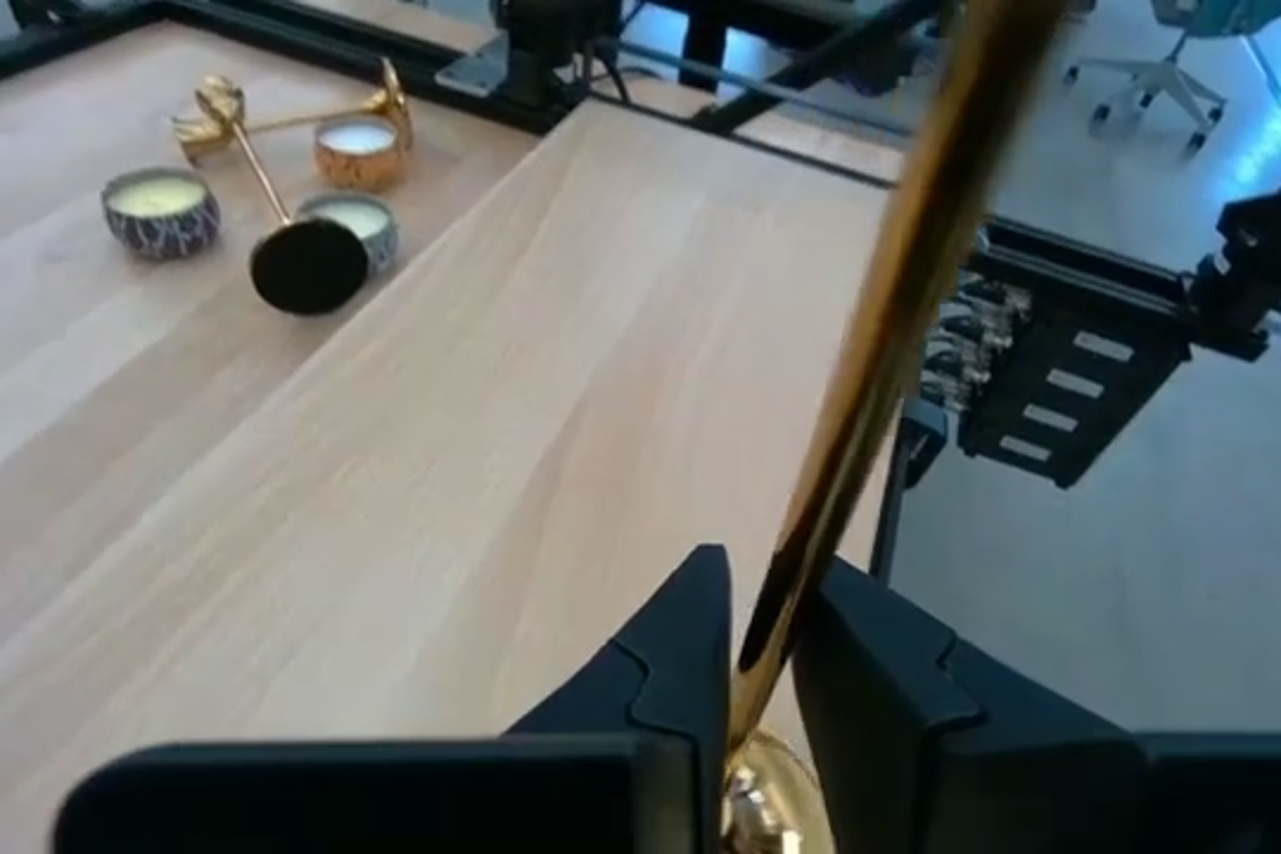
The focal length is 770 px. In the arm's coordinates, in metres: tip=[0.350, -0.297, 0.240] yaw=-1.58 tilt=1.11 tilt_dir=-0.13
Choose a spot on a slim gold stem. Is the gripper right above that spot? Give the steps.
Slim gold stem: pixel (798, 558)
Going straight down, the gripper lands at: (625, 793)
Offset right in the picture ~ -0.002 m
Offset up in the picture ~ -0.012 m (measured parallel to the ground, though from here the point appears above the landing spot)
Picture right, in the arm's axes = (cos(yaw), sin(yaw)) = (cos(-1.58), sin(-1.58)) = (-0.009, -1.000)
Picture up, in the arm's axes = (-sin(yaw), cos(yaw)) = (1.000, -0.009)
Move = offset right * picture right + offset up * picture up = -0.002 * (-0.009, -1.000) + (-0.012) * (1.000, -0.009) = (-0.012, 0.002) m
New position = tip + move = (0.350, -0.297) + (-0.012, 0.002) = (0.338, -0.295) m
Length of the move = sqrt((-0.012)**2 + 0.002**2) = 0.012 m
Lined up (within 0.02 m)? 0.012 < 0.02, so yes
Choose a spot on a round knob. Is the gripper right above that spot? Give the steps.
Round knob: pixel (769, 802)
Going straight down, the gripper lands at: (625, 793)
Offset right in the picture ~ 0.033 m
Offset up in the picture ~ -0.003 m
Picture right, in the arm's axes = (cos(yaw), sin(yaw)) = (cos(-1.58), sin(-1.58)) = (-0.009, -1.000)
Picture up, in the arm's axes = (-sin(yaw), cos(yaw)) = (1.000, -0.009)
Move = offset right * picture right + offset up * picture up = 0.033 * (-0.009, -1.000) + (-0.003) * (1.000, -0.009) = (-0.003, -0.033) m
New position = tip + move = (0.350, -0.297) + (-0.003, -0.033) = (0.347, -0.330) m
Length of the move = sqrt((-0.003)**2 + (-0.033)**2) = 0.033 m
Lined up (within 0.02 m)? 0.033 >= 0.02, so no
